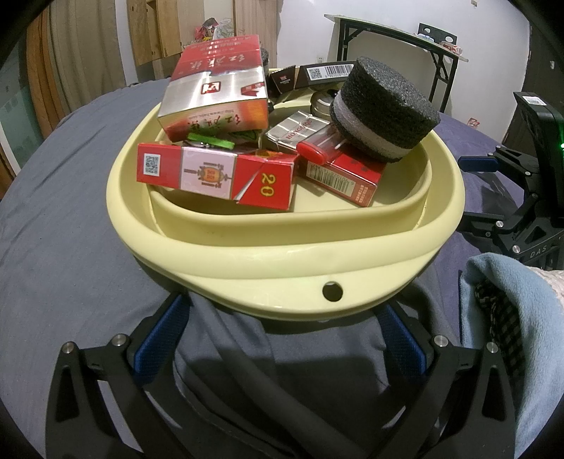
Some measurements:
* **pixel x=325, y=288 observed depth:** 6.9 cm.
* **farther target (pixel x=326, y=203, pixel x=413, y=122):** Pixel x=326, y=203.
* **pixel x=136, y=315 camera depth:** 9.7 cm.
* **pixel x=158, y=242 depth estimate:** 7.9 cm.
